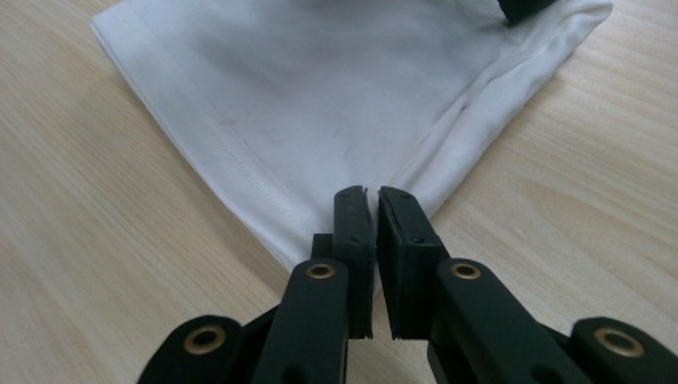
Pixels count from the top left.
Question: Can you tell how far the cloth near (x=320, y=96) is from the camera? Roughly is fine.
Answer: The cloth near (x=320, y=96) sits about 154mm away.

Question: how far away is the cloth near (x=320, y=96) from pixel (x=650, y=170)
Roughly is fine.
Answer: Roughly 134mm in a straight line.

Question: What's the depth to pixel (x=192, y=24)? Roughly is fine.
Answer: The depth is 180mm.

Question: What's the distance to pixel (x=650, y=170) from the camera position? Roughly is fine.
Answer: Around 132mm.

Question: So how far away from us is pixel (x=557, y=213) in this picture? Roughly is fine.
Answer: 128mm or so.

